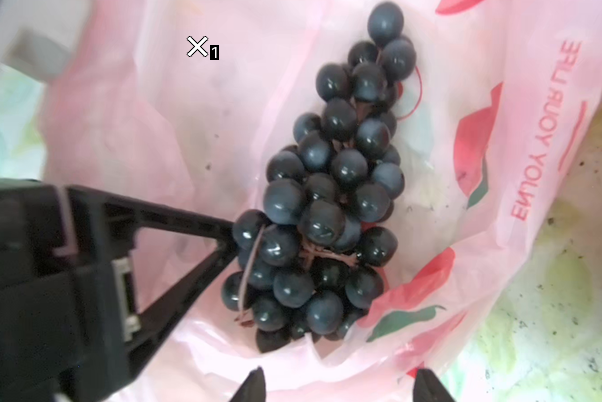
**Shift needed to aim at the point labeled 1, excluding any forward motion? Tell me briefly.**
The offset is 93 mm left and 90 mm up.

